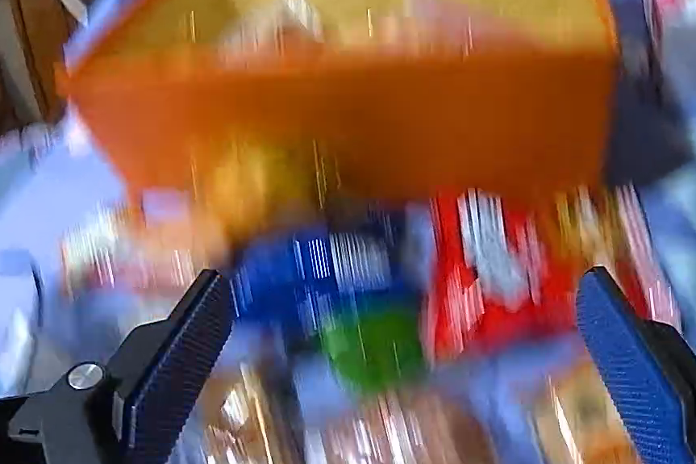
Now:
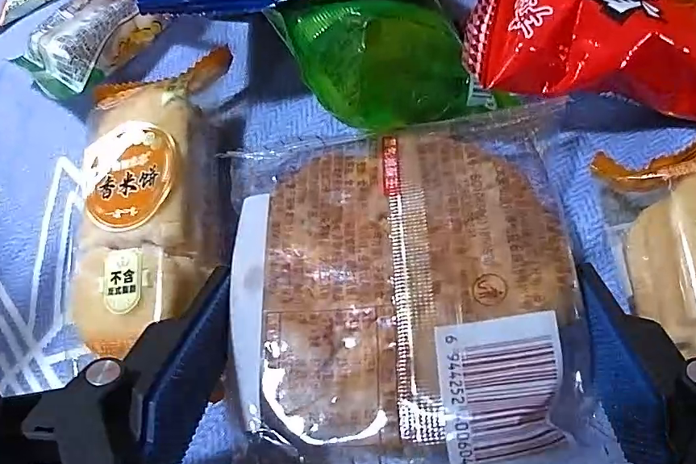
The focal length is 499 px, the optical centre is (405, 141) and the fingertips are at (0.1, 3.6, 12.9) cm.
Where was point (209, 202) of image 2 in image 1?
[286, 434]
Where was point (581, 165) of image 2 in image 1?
[501, 390]
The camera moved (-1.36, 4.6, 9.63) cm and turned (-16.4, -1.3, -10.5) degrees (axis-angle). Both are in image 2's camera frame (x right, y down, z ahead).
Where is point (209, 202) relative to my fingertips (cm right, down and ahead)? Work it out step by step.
In image 1: (286, 434)
Lens distortion: too large to triangulate
Estimated depth ≈ 12.8 cm
Right of the camera ≈ -5.3 cm
Down from the camera ≈ 1.7 cm
From the fingertips = (right, down, depth) - fingertips = (-5.3, 1.7, 12.8) - (0.1, 3.6, 12.9) = (-5.4, -1.9, -0.1) cm
Would the fingertips close on that exact spot? no
